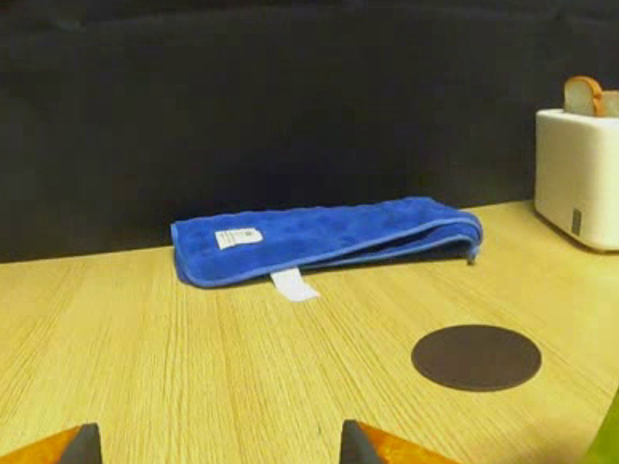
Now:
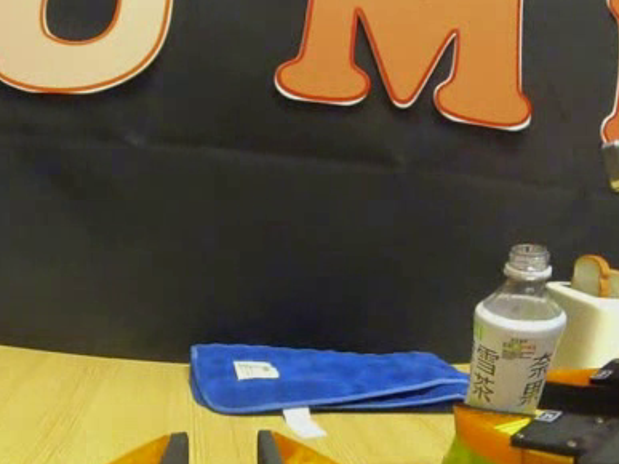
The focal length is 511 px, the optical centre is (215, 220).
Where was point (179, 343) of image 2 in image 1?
[160, 225]
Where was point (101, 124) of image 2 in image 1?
[32, 18]
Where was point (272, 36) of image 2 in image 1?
out of view
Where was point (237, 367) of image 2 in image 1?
[219, 237]
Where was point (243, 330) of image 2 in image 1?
[223, 200]
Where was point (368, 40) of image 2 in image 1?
out of view
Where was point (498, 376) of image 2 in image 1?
moved
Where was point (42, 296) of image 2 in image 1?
[13, 207]
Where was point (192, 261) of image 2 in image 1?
[154, 140]
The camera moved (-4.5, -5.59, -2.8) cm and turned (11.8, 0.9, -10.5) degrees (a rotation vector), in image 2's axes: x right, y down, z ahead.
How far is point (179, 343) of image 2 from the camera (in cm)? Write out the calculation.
Same point in image 1: (160, 225)
Lens distortion: too large to triangulate
Depth ≈ 66.3 cm
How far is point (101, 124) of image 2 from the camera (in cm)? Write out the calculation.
Same point in image 1: (32, 18)
Lens distortion: too large to triangulate
Depth ≈ 62.0 cm
